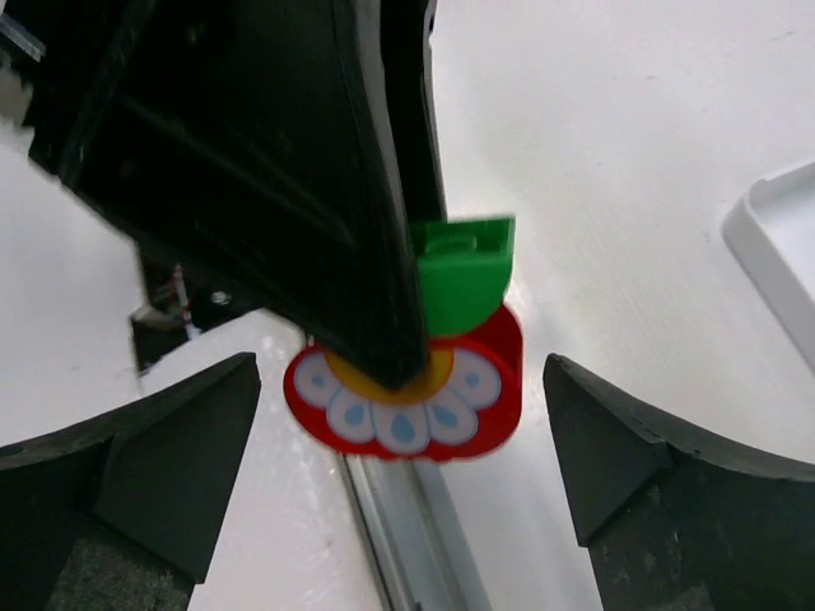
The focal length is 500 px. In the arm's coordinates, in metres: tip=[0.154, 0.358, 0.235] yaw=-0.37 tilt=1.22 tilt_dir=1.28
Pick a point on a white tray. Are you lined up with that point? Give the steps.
White tray: pixel (768, 229)
Spot straight below the gripper: (399, 366)
Error right in the image ~ 0.206 m
Error up in the image ~ 0.132 m
Image right, in the arm's axes = (cos(yaw), sin(yaw)) = (cos(-0.37), sin(-0.37)) = (0.932, -0.362)
Image up, in the arm's axes = (-sin(yaw), cos(yaw)) = (0.362, 0.932)
Move = error right * image right + error up * image up = 0.206 * (0.932, -0.362) + 0.132 * (0.362, 0.932) = (0.240, 0.048) m
Target = tip + move = (0.154, 0.358) + (0.240, 0.048) = (0.394, 0.406) m
Distance to move = sqrt(0.240**2 + 0.048**2) = 0.245 m
Lined up (within 0.02 m)? 0.245 >= 0.02, so no
